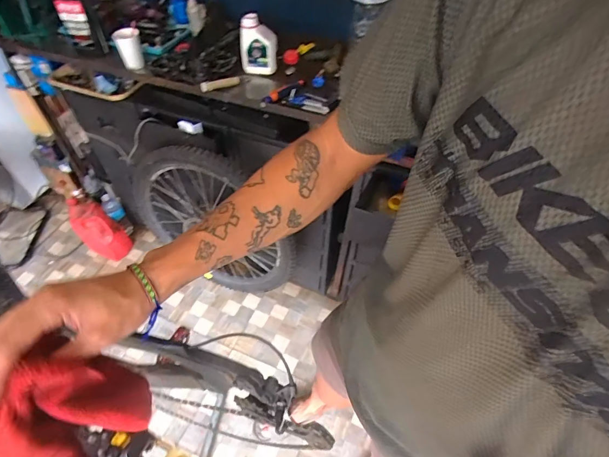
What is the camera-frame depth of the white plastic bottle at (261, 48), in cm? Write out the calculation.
Opposite edges: (255, 13), (255, 75)
Physical size across the line of sight ≈ 18.1 cm
Size in the image = 75 - 13 = 62 px
Focal length ≈ 370 px
Depth = focal length · physical size / size in the image = 370 · 18.1 / 62 = 108.0 cm
